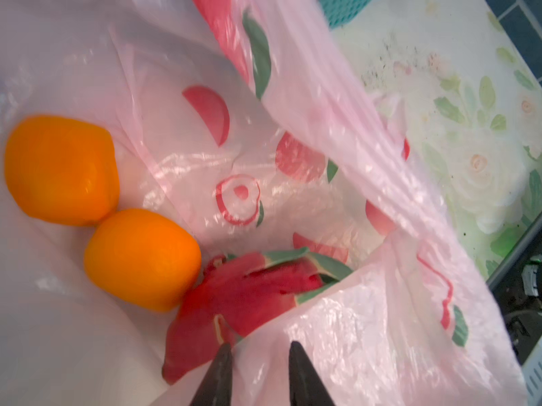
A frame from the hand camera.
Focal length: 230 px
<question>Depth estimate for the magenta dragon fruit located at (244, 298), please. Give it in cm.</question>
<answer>Judging by eye, the magenta dragon fruit located at (244, 298) is 12.9 cm from the camera.</answer>
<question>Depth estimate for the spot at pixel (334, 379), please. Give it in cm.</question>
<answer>Judging by eye, the spot at pixel (334, 379) is 11.0 cm from the camera.</answer>
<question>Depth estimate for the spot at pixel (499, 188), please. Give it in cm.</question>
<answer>Judging by eye, the spot at pixel (499, 188) is 33.1 cm from the camera.</answer>
